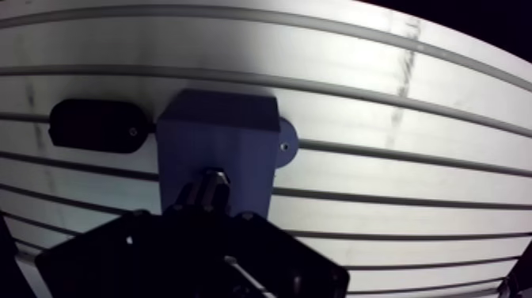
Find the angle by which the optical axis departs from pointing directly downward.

26°

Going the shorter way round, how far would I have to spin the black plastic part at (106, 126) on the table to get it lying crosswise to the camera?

8°

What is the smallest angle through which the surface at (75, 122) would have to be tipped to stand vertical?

76°

